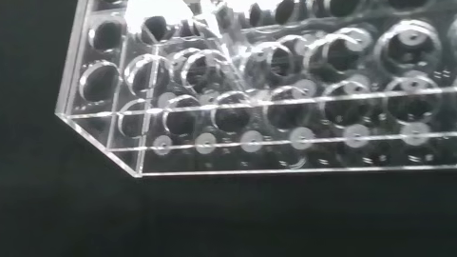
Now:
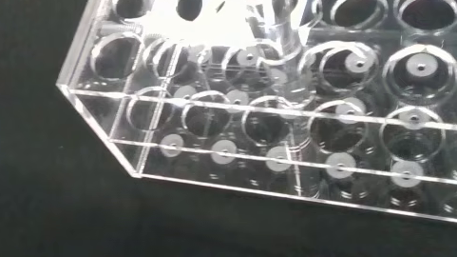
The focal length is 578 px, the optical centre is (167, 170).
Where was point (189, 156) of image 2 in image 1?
[180, 151]
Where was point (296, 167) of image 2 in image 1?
[268, 146]
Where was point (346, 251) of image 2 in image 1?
[317, 209]
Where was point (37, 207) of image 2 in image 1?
[60, 217]
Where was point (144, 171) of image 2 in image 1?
[144, 171]
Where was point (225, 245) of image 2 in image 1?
[218, 221]
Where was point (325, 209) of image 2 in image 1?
[296, 178]
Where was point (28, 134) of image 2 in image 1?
[42, 156]
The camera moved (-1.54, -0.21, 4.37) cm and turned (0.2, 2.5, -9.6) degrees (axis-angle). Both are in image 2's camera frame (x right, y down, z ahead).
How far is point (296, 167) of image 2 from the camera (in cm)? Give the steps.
In image 1: (268, 146)
Lens distortion: small
Without the rotation = (268, 146) rotated by (-0.2, -2.5, 9.6) degrees = (245, 163)
Disparity in x = 245 - 296 = -51 px
Pixels from centre = 245 - 167 = 78 px
Depth = (focal length · move right - pixels from centre · move ahead) / disparity = (578 · (-1.54) - 78 · 4.37) / (-51) = (-890.12 - 340.86) / (-51) = -1230.98 / (-51) = 24.1 cm
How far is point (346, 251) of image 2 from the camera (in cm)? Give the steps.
In image 1: (317, 209)
Lens distortion: small
Without the rotation = (317, 209) rotated by (-0.2, -2.5, 9.6) degrees = (282, 233)
Disparity in x = 282 - 346 = -64 px
Pixels from centre = 282 - 167 = 115 px
Depth = (focal length · move right - pixels from centre · move ahead) / disparity = (578 · (-1.54) - 115 · 4.37) / (-64) = (-890.12 - 502.55) / (-64) = -1392.67 / (-64) = 21.8 cm
